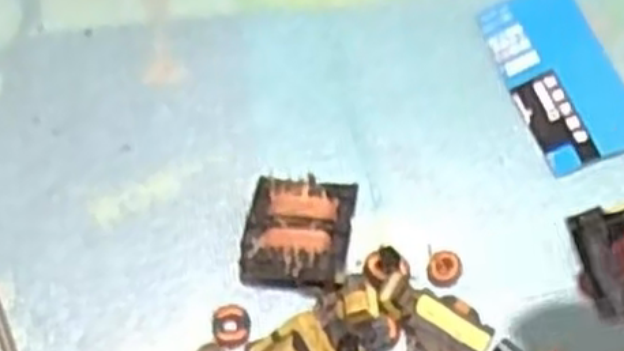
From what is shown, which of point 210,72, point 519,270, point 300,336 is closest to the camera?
point 300,336

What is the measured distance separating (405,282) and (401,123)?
100 millimetres

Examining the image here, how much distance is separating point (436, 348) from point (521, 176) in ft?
0.353

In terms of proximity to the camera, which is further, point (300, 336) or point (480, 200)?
point (480, 200)

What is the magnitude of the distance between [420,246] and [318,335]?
81mm

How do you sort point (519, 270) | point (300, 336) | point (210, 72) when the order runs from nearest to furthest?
1. point (300, 336)
2. point (519, 270)
3. point (210, 72)

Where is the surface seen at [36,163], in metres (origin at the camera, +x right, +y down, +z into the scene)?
(-0.140, -0.006, 0.524)

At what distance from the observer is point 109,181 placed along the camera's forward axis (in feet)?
1.698

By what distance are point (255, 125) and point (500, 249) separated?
0.470 feet

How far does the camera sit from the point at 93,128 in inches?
20.96

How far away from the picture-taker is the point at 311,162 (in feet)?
1.697

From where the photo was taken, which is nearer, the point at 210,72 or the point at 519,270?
the point at 519,270

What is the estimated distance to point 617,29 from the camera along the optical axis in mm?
548

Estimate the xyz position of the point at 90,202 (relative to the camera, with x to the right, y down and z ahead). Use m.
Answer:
(-0.111, 0.014, 0.512)

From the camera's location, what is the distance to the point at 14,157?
0.527 meters

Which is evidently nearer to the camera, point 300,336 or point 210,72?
point 300,336

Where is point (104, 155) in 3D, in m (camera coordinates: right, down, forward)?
(-0.106, -0.010, 0.524)

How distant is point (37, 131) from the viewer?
53.4 cm

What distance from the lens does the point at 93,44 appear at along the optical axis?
0.554 m

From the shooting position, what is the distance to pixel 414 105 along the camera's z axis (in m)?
0.535

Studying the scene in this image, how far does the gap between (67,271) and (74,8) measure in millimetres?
156

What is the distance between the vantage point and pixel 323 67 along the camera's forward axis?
547 mm

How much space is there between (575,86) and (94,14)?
265 millimetres
